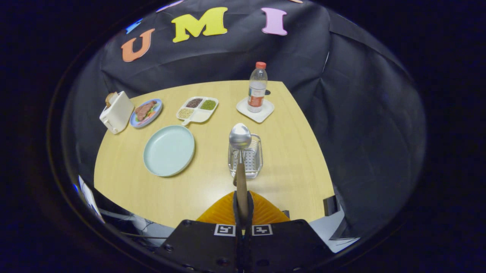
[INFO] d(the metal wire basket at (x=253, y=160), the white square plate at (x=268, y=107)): 27.6 centimeters.
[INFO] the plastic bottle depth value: 34.5 centimeters.
